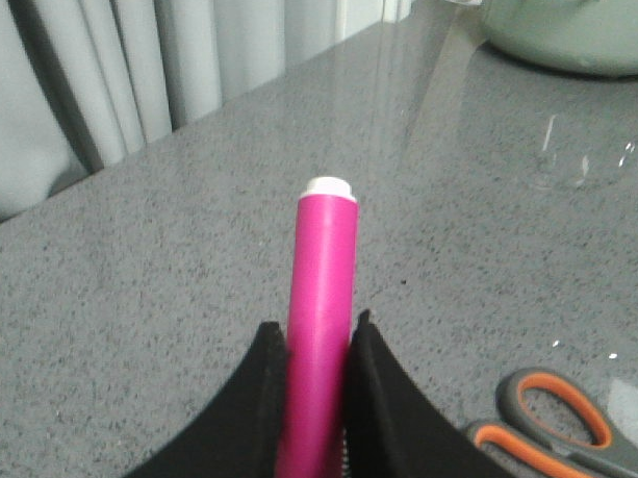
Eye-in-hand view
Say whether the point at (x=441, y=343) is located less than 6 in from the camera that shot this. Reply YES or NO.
NO
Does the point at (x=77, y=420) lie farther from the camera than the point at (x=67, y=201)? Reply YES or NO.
NO
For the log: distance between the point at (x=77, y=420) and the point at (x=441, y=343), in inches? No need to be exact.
about 7 in
